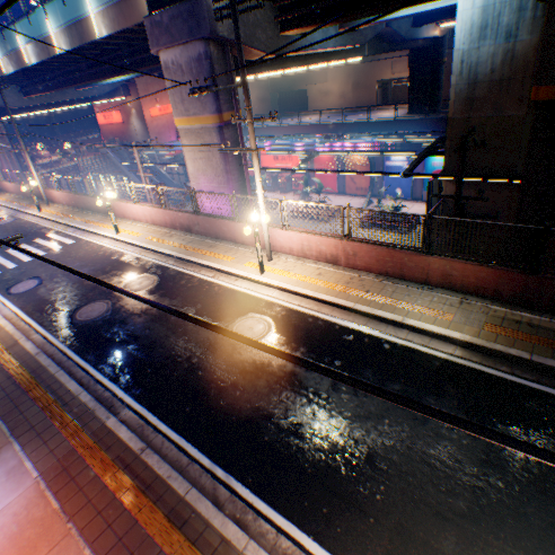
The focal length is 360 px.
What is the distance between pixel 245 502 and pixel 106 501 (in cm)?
249

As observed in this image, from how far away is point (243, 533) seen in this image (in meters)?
5.86

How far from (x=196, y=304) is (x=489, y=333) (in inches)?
330

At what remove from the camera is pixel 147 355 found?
1008 cm

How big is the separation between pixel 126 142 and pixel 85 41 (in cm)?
3182

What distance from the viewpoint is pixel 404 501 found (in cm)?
629

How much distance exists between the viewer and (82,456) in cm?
727

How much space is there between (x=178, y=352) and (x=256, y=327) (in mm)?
2322

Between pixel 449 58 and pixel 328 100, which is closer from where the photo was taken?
pixel 449 58

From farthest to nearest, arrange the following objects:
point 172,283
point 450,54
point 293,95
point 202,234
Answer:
1. point 293,95
2. point 450,54
3. point 202,234
4. point 172,283

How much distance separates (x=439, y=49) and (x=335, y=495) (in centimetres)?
4108

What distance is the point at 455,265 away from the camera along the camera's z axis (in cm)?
1036

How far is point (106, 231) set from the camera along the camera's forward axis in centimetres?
1904

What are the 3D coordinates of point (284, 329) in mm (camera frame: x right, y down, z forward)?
(176, 1478, 10453)

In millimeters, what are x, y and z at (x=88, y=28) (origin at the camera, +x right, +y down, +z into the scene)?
(-10267, -13511, 18221)

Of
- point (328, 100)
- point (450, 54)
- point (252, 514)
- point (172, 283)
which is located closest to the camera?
point (252, 514)

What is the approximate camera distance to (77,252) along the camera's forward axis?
17.5 metres

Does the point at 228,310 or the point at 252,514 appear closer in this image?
the point at 252,514

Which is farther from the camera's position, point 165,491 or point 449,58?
point 449,58

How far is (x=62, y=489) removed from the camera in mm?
6716

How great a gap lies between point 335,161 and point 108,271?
90.0 feet

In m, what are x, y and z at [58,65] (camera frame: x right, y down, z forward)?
(-17.12, -16.50, 26.14)

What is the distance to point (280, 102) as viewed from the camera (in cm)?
6225
